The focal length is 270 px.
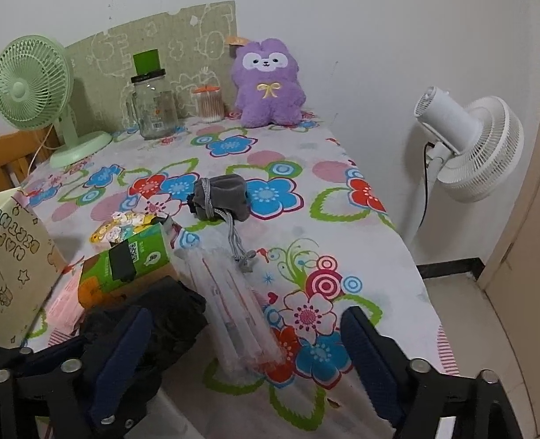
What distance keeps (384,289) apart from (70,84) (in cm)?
60.2

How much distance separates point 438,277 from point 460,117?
2.876 ft

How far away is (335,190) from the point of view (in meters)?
0.307

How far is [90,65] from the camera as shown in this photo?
19.90 inches

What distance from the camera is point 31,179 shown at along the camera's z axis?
17.53 inches

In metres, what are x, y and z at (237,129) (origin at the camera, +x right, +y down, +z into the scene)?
(-0.060, -0.176, 0.509)

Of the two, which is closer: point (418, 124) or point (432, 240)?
point (418, 124)

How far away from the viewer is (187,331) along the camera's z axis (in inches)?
5.25

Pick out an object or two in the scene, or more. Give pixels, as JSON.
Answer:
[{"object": "clear straw pack", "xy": [234, 309]}]

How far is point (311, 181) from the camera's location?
1.063 feet

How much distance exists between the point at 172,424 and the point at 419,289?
19.7 centimetres

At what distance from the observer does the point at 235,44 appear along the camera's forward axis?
1.665 ft

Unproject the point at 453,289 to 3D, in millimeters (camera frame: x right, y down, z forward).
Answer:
(864, 305, 1027)

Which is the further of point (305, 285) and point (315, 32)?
point (315, 32)

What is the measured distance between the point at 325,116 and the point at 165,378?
0.657 m

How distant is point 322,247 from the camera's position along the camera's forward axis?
23.2 centimetres

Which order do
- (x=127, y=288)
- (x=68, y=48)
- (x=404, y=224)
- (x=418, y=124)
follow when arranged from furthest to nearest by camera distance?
(x=404, y=224) → (x=418, y=124) → (x=68, y=48) → (x=127, y=288)

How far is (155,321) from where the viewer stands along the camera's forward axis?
12.6cm
